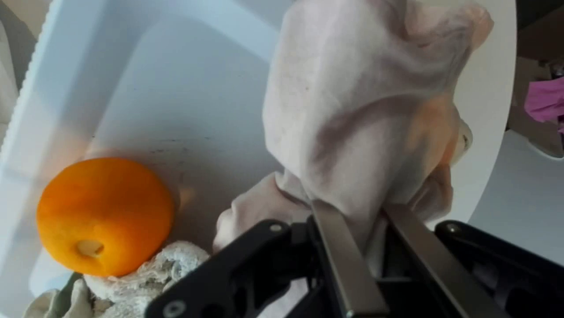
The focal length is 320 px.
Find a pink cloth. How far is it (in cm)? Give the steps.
Position in the image: (545, 95)
Edges: (544, 81), (544, 121)
Size in pixels = 121 - 81 = 40 px
Physical size ≈ 12.3 cm
Distance from the camera = focal length * physical size / size in pixels = 320 * 12.3 / 40 = 98.4 cm
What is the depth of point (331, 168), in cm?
12.0
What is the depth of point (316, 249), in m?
0.106
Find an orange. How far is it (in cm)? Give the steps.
Position in the image: (106, 206)
Edges: (96, 275), (112, 157)
Size in pixels = sqrt((112 - 96)^2 + (275 - 157)^2) = 119 px
Physical size ≈ 7.0 cm
Distance from the camera = focal length * physical size / size in pixels = 320 * 7.0 / 119 = 18.8 cm
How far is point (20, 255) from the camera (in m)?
0.244
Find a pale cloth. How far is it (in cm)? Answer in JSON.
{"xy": [361, 118], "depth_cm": 11.4}
